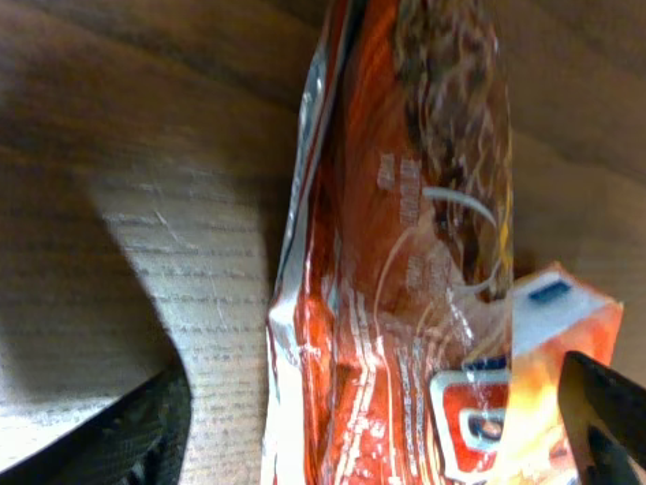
Pointing the fingers straight at the reddish snack packet at 389,313 calls for a shift of 0.2 inches to the right and 1.1 inches up.
